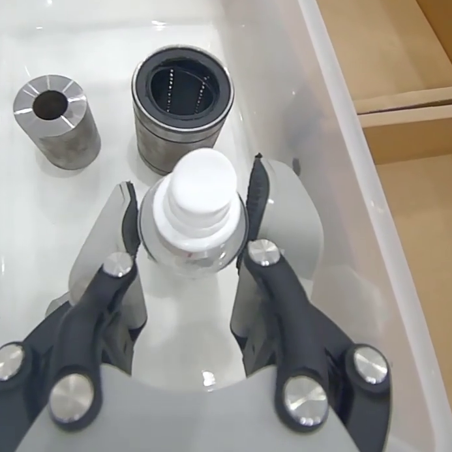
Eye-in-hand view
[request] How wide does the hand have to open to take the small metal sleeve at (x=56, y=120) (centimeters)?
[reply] The small metal sleeve at (x=56, y=120): about 3.6 centimeters.
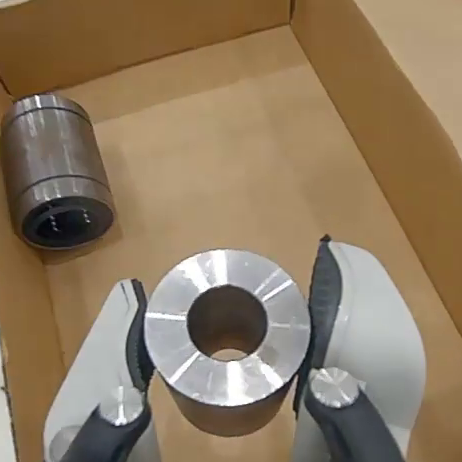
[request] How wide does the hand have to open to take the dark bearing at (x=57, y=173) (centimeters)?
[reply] The dark bearing at (x=57, y=173): about 5.0 centimeters.
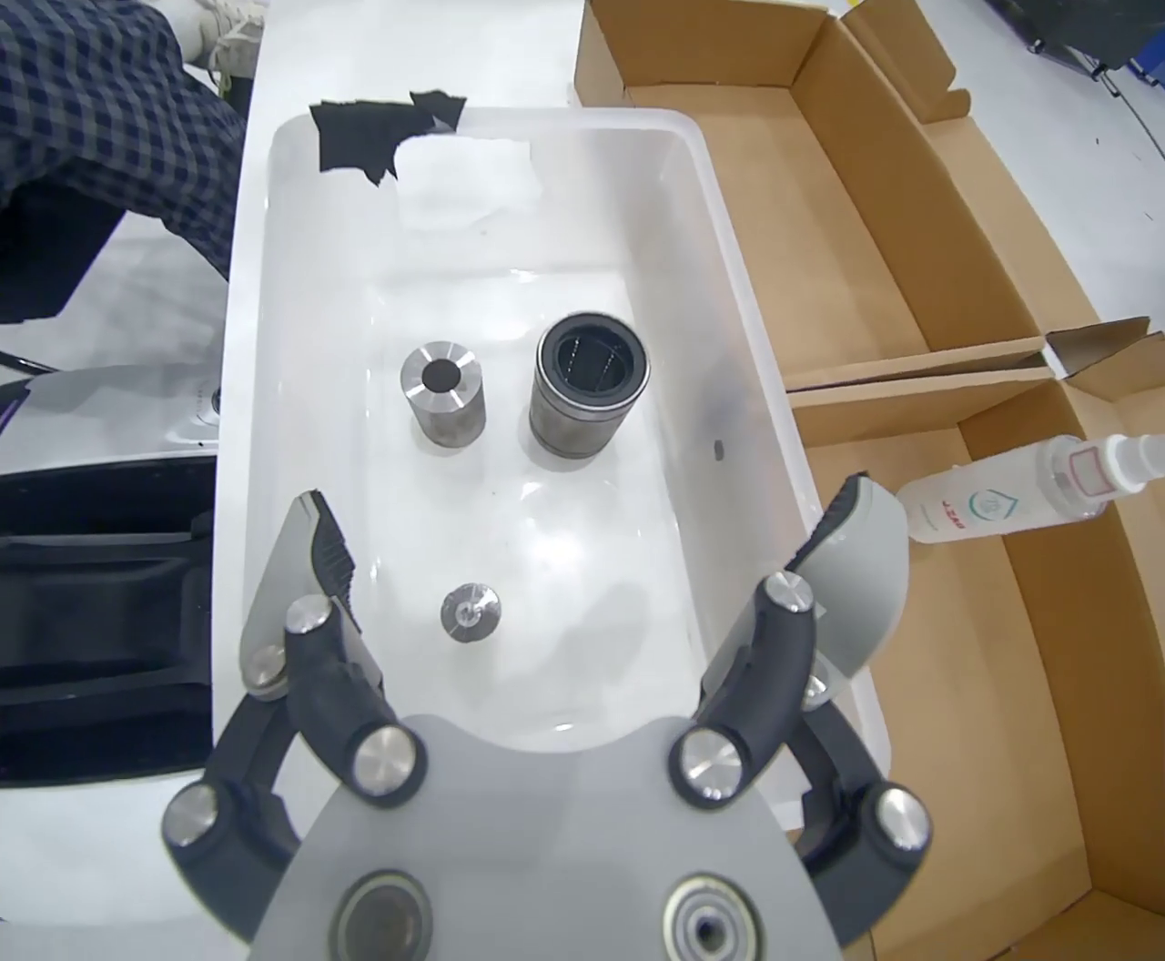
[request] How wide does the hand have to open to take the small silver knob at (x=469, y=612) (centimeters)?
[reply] The small silver knob at (x=469, y=612): about 2.6 centimeters.
